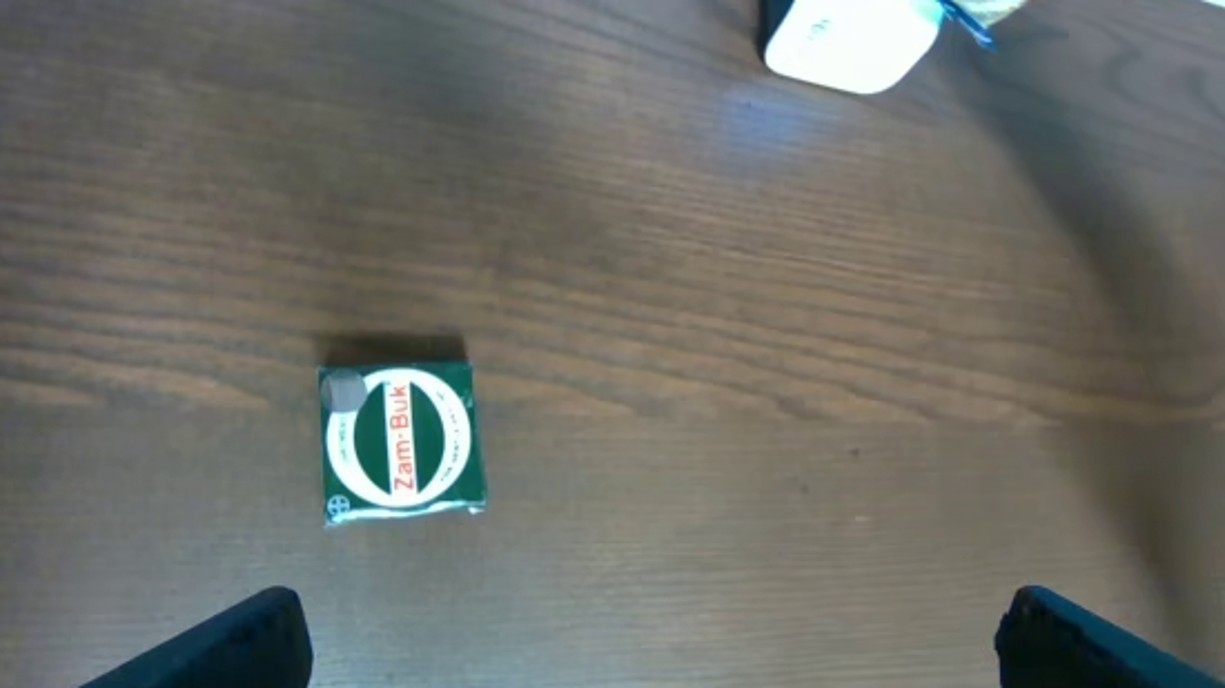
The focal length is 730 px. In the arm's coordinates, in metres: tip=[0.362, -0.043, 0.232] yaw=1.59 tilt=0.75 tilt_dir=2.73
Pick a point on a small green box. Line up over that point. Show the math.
Small green box: pixel (402, 439)
Going straight down, the gripper lands at: (445, 558)
Gap right in the image ≈ -0.023 m
Gap up in the image ≈ 0.047 m
Image right, in the arm's axes = (cos(yaw), sin(yaw)) = (cos(1.59), sin(1.59)) = (-0.019, 1.000)
Image up, in the arm's axes = (-sin(yaw), cos(yaw)) = (-1.000, -0.019)
Move = gap right × image right + gap up × image up = -0.023 × (-0.019, 1.000) + 0.047 × (-1.000, -0.019) = (-0.047, -0.024) m
Target = tip + move = (0.362, -0.043) + (-0.047, -0.024) = (0.315, -0.067) m
Distance to move = √((-0.047)² + (-0.024)²) = 0.053 m
Already lined up (within 0.02 m)? 0.053 ≥ 0.02, so no
